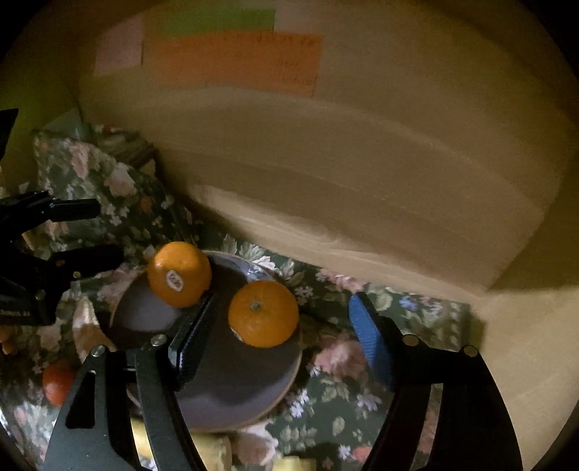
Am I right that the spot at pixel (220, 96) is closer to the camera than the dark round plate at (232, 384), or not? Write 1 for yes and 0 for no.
0

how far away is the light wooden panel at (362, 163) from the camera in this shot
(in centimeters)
20.7 cm

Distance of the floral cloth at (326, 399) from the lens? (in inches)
7.1 in

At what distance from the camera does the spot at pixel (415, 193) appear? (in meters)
0.203 m

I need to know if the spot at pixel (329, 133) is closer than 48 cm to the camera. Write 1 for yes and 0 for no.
1

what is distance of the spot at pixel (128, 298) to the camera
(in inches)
7.8 in

